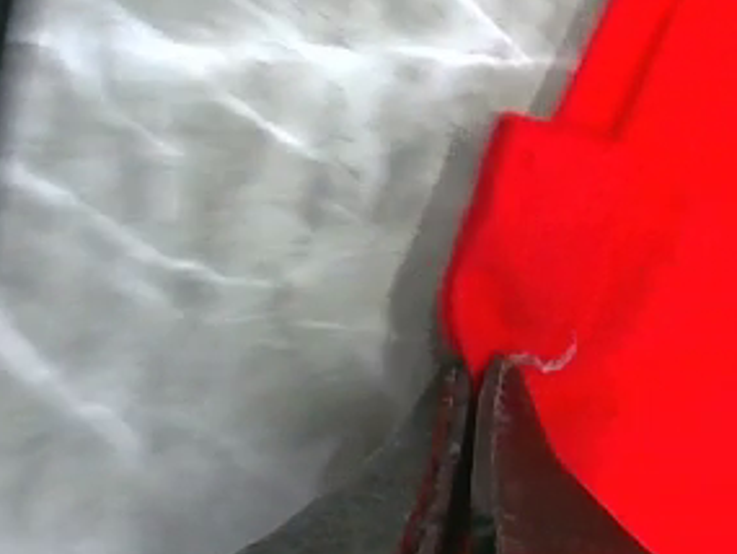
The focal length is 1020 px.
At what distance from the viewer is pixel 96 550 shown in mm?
167

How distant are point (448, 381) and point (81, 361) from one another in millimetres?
57

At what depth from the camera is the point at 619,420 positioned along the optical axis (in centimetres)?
16.6

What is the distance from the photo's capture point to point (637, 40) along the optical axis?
14.7cm

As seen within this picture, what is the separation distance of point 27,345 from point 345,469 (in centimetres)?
5.1

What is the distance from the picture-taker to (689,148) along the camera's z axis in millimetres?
153

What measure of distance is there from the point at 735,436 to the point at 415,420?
76 mm

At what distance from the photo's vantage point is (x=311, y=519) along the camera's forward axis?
0.300 feet

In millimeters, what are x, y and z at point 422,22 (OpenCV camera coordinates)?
(8, -36, 145)

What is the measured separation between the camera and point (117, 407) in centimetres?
16.0

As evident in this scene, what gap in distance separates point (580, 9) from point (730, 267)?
0.049 meters

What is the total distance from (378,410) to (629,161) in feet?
0.182

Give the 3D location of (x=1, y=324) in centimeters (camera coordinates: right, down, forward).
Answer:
(-5.2, 0.7, 15.4)

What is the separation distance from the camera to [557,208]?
0.499ft

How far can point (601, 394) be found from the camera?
0.165m

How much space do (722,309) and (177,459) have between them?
0.090 meters

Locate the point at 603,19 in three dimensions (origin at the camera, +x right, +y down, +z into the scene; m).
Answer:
(0.034, -0.038, 0.146)

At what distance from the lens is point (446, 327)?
15.7 cm
